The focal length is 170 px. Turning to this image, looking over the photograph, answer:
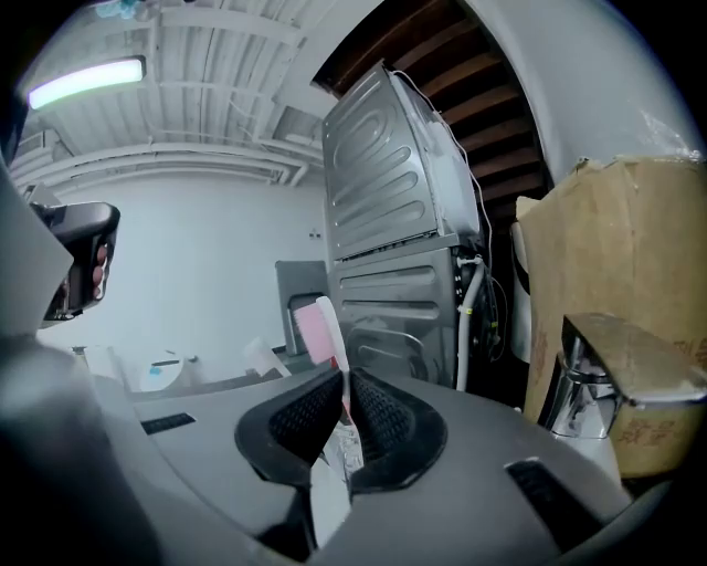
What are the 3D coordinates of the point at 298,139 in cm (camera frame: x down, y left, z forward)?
(-146.7, 55.0, 136.9)

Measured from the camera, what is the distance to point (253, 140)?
1.22 metres

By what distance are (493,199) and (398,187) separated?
5.363 feet

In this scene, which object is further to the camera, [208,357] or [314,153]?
[314,153]

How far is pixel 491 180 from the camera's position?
119.5 cm

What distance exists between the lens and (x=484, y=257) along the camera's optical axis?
52.7 centimetres

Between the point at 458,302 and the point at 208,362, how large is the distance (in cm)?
211.7

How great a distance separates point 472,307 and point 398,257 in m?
0.24

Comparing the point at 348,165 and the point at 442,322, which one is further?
the point at 348,165

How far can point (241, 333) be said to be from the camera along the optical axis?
1.55m

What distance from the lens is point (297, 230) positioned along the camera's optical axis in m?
2.12

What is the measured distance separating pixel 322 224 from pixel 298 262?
2.488 ft

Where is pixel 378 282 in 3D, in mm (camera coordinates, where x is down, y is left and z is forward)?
(0, -86, 547)

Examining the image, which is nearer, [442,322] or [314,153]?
[442,322]

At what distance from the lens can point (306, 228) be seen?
220.3cm

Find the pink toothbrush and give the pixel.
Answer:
(314, 332)

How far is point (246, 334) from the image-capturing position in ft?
5.20

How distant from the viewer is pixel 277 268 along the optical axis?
178.8 centimetres
